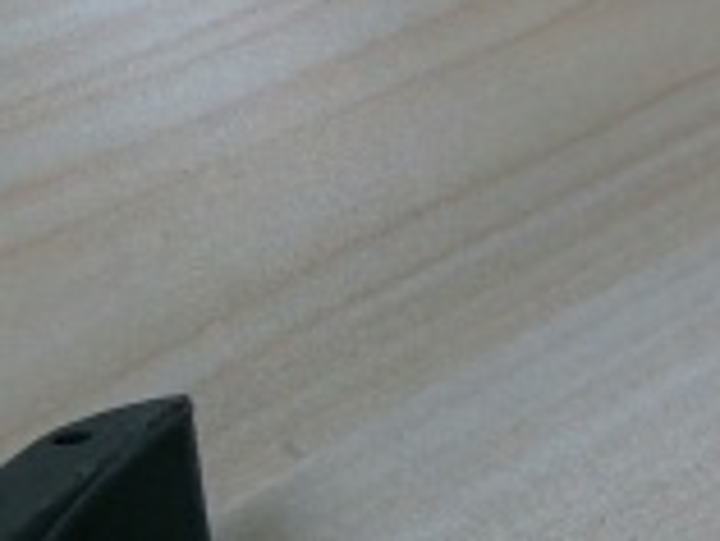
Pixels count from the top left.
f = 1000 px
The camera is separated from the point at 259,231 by 0.153 m.
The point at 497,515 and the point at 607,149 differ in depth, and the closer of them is the point at 497,515.
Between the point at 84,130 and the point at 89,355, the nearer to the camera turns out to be the point at 89,355.
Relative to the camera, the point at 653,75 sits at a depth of 0.155 m.
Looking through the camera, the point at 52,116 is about 0.172 m away.
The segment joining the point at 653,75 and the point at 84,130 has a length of 0.088 m.
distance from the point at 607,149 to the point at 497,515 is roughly 0.060 m
